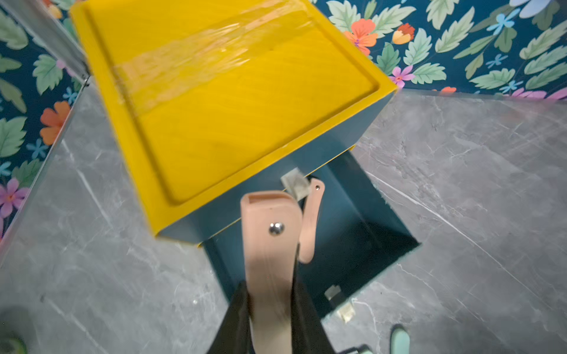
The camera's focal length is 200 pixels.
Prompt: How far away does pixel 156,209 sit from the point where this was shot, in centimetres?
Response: 10.7 cm

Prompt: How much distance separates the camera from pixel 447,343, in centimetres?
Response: 27.8 cm

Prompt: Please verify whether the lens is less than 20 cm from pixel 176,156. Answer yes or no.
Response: Yes

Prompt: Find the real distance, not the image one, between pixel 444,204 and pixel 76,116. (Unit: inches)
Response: 28.2 in

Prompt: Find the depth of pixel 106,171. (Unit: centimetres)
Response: 35.3 cm

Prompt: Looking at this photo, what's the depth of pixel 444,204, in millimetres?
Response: 354 mm

